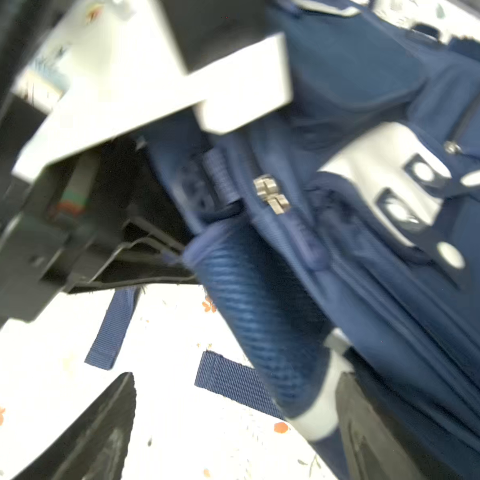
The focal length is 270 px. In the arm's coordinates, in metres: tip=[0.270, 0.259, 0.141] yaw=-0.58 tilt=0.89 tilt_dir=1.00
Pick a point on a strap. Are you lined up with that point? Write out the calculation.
Strap: pixel (238, 383)
Where the gripper would land, going straight down: (238, 373)
Offset right in the image ≈ -0.001 m
Offset up in the image ≈ -0.006 m
Image right, in the arm's axes = (cos(yaw), sin(yaw)) = (cos(-0.58), sin(-0.58)) = (0.836, -0.548)
Image up, in the arm's axes = (-sin(yaw), cos(yaw)) = (0.548, 0.836)
Move = offset right × image right + offset up × image up = -0.001 × (0.836, -0.548) + (-0.006) × (0.548, 0.836) = (-0.004, -0.004) m
New position = tip + move = (0.270, 0.259) + (-0.004, -0.004) = (0.266, 0.255) m
Distance to move = √((-0.004)² + (-0.004)²) = 0.006 m
Lined up (within 0.02 m)? 0.006 < 0.02, so yes
